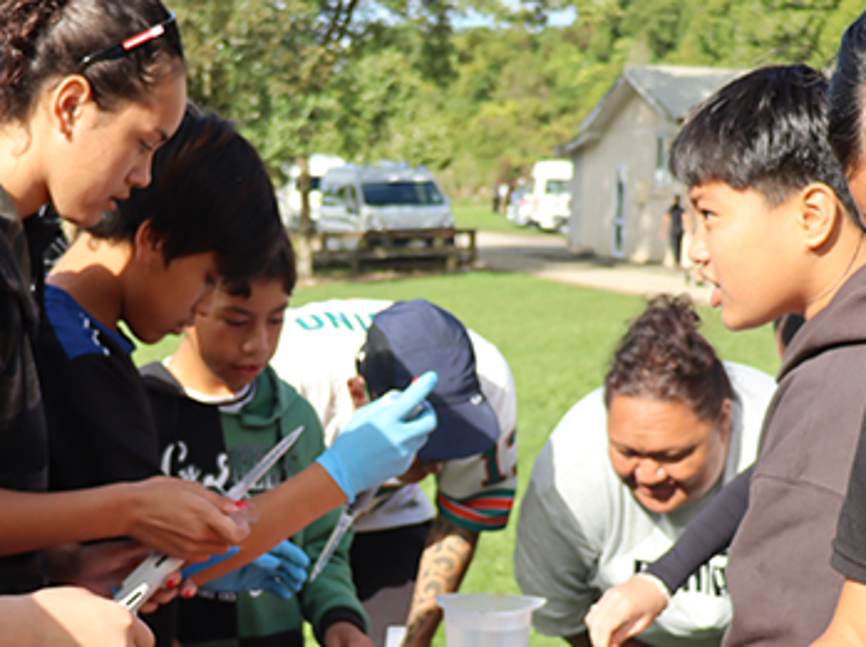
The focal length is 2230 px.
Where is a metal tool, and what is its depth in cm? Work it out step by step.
Pixel: (174, 563)
Edge pixels: (122, 603), (299, 430)
Span in the image = √((299 − 122)² + (603 − 430)²) = 248 px
Actual span ≈ 24.0 cm
Distance = focal length × actual span ÷ span in the image = 2230 × 24.0 ÷ 248 = 215.8 cm
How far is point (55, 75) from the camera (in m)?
2.276
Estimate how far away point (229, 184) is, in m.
2.527
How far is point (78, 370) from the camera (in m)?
2.455
